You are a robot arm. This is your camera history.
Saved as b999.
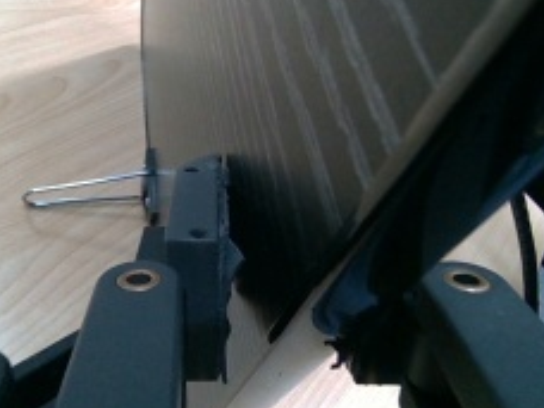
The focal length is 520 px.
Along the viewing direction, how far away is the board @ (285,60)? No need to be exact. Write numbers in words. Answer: eighty-one millimetres
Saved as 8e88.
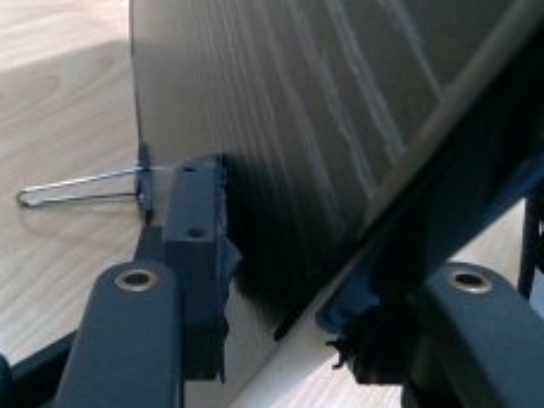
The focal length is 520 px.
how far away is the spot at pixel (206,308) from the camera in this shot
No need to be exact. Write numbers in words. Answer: eighty-two millimetres
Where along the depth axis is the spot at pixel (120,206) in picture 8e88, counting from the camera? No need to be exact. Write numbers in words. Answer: three hundred five millimetres
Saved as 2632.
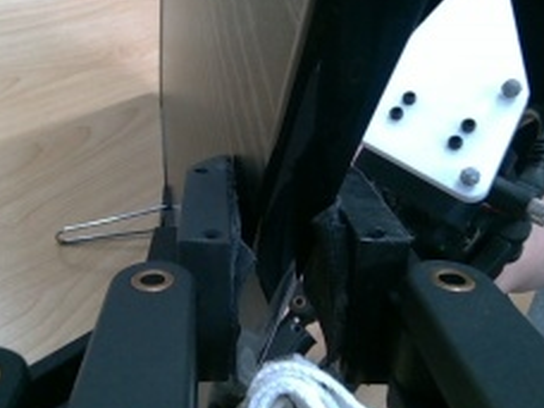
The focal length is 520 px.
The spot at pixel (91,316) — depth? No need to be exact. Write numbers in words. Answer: two hundred ninety-two millimetres
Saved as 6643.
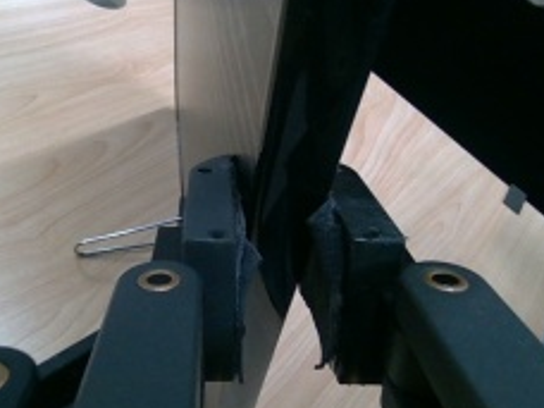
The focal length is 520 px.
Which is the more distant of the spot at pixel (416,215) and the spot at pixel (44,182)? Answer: the spot at pixel (416,215)
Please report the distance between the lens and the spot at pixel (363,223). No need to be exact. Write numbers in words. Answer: eighty-six millimetres
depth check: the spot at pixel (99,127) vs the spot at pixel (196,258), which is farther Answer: the spot at pixel (99,127)
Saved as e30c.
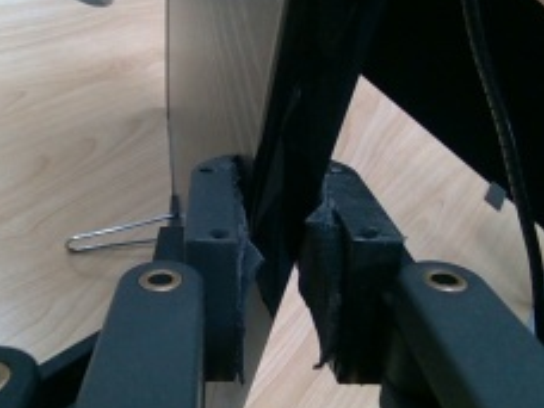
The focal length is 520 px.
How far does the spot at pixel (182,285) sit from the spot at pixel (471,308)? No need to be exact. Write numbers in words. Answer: thirty-nine millimetres
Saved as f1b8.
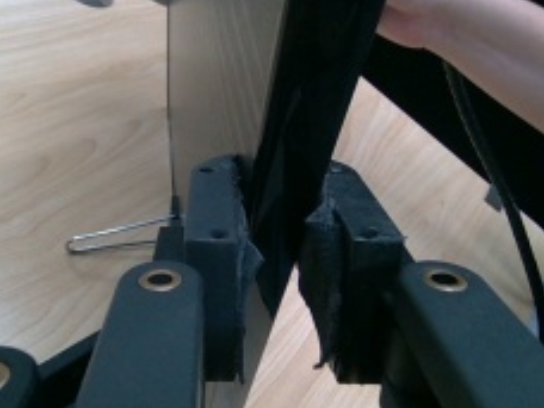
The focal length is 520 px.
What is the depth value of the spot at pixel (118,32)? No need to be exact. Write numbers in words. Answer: four hundred eighty millimetres
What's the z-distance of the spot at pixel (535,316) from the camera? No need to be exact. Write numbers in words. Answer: five hundred two millimetres
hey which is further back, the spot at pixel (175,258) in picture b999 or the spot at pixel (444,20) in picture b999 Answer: the spot at pixel (175,258) in picture b999
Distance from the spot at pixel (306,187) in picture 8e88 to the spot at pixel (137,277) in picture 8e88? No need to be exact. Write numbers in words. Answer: twenty-nine millimetres
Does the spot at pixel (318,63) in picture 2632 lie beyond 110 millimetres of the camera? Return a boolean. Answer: false
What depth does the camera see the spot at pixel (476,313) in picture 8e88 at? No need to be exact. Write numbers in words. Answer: seventy-three millimetres
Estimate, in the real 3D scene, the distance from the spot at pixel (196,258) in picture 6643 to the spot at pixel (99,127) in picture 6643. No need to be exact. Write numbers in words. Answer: three hundred thirty-eight millimetres
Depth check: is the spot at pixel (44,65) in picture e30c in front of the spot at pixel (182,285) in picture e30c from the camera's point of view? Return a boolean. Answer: false
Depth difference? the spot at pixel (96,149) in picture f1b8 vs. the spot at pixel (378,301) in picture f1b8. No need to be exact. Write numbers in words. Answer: two hundred ninety-three millimetres
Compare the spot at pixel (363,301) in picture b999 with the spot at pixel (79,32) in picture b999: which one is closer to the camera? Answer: the spot at pixel (363,301) in picture b999
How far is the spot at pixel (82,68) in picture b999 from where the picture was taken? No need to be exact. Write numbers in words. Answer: three hundred forty-seven millimetres
